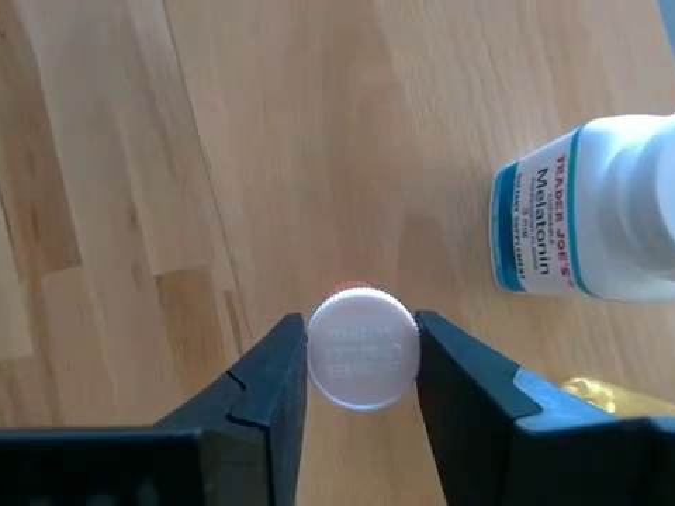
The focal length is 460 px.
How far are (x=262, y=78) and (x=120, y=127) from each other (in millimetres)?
180

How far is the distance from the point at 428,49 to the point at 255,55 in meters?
0.066

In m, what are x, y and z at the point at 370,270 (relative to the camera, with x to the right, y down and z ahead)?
(0.012, 0.007, 0.173)

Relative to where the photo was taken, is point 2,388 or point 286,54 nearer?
point 286,54

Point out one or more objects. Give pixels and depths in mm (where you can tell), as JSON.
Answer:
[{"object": "white cap", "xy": [362, 349], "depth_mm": 100}, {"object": "blue label", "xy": [506, 228], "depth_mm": 160}, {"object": "yellow bottle", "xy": [599, 397]}]

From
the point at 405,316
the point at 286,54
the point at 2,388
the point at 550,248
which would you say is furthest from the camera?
the point at 2,388

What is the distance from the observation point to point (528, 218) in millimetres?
145

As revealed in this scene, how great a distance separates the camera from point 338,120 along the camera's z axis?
17.3 centimetres

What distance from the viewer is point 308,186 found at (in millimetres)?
172

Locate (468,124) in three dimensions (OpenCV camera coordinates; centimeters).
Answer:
(5.1, -5.0, 17.8)

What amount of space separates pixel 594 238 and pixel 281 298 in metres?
0.101

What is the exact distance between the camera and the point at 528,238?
0.478 feet

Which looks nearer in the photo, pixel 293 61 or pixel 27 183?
pixel 293 61

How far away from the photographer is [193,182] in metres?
0.308

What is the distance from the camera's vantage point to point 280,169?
0.171 m

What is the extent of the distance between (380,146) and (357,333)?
0.095 m

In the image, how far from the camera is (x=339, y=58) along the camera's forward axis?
0.569ft

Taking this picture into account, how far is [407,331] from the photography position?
0.328ft
